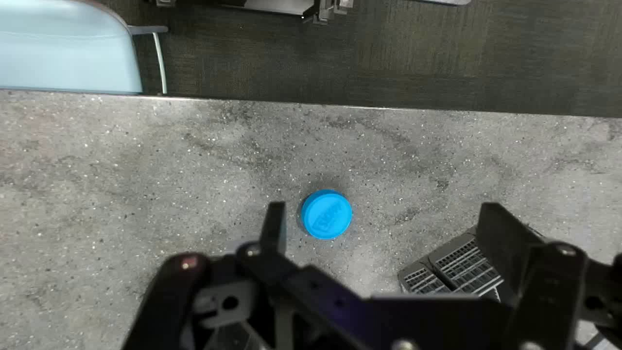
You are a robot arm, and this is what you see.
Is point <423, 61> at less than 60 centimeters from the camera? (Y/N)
N

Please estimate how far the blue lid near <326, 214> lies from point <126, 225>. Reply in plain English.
The distance is about 26.8 centimeters.

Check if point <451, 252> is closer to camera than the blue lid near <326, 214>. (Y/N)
N

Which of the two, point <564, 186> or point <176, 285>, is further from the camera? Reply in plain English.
Point <564, 186> sits farther back.

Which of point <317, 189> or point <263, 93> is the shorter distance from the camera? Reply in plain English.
Point <317, 189> is closest.

